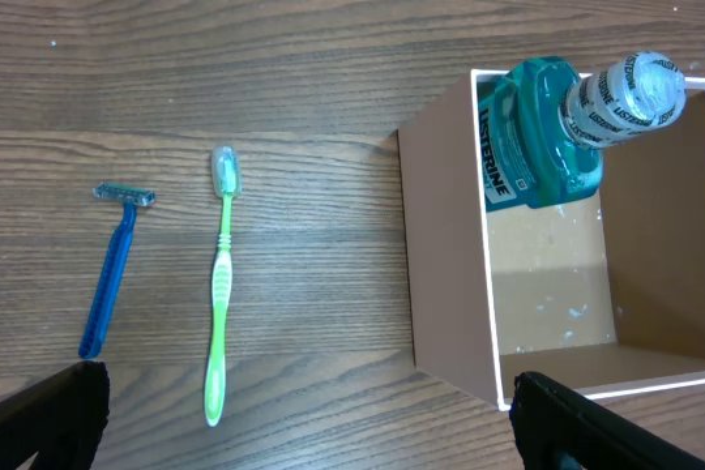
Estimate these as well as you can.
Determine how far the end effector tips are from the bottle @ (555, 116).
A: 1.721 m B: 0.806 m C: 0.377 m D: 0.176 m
D
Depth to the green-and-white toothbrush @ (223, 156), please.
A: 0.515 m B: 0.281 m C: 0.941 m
B
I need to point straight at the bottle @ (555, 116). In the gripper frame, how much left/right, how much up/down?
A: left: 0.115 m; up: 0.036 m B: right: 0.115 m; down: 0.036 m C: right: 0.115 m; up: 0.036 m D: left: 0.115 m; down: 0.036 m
C
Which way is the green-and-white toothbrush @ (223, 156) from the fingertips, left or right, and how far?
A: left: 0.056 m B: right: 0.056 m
A
